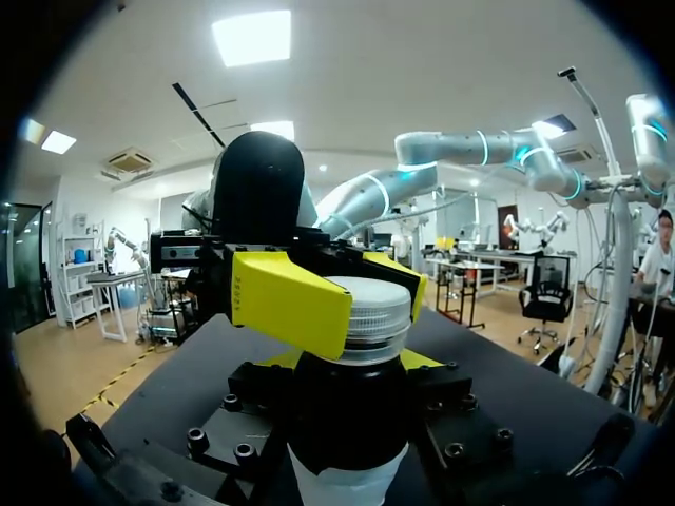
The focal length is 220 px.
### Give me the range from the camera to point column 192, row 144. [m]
2.601 metres.

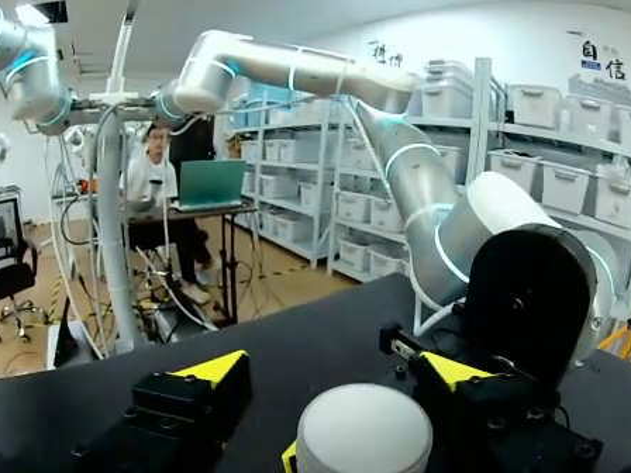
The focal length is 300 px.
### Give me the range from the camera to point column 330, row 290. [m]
2.228 metres.

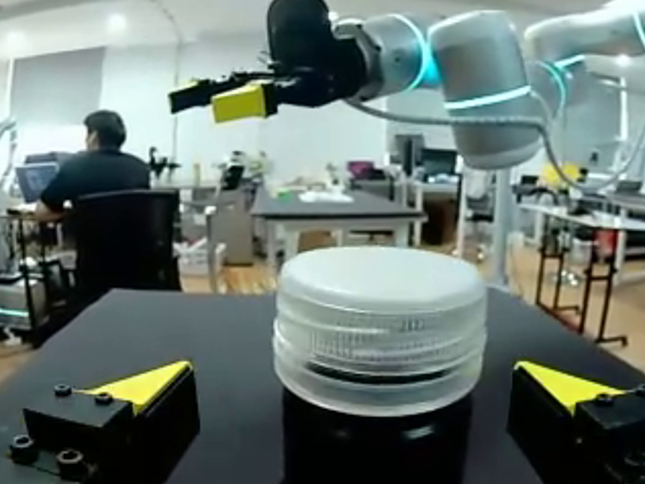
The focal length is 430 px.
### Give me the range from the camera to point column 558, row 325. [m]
0.564 metres.

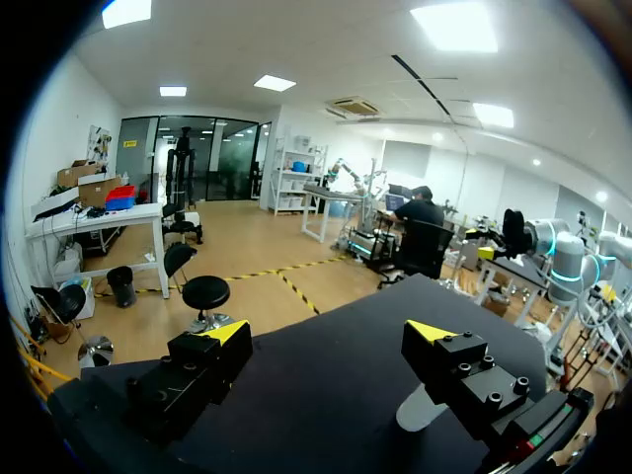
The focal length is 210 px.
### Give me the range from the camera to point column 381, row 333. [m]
0.472 metres.

